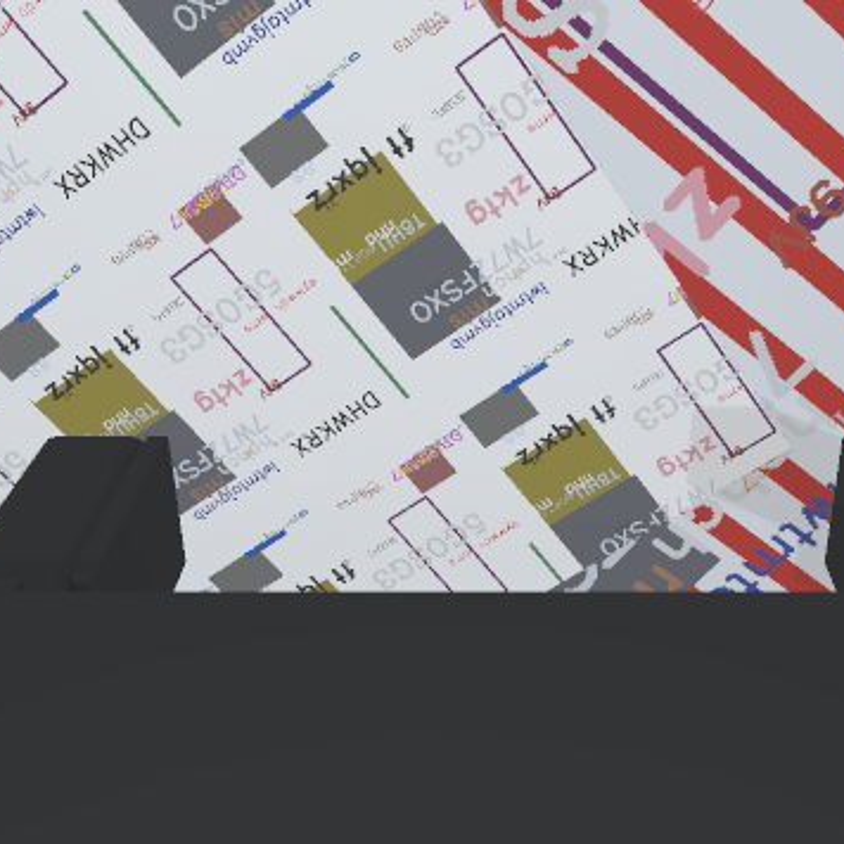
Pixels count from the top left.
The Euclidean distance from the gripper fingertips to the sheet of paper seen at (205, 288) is 11 cm.
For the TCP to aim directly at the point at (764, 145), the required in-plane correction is 4 cm right and 2 cm up.
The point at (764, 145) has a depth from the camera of 21 cm.
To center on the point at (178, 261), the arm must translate left.
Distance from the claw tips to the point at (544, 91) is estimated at 9 cm.
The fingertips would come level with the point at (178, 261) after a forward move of 9 cm.
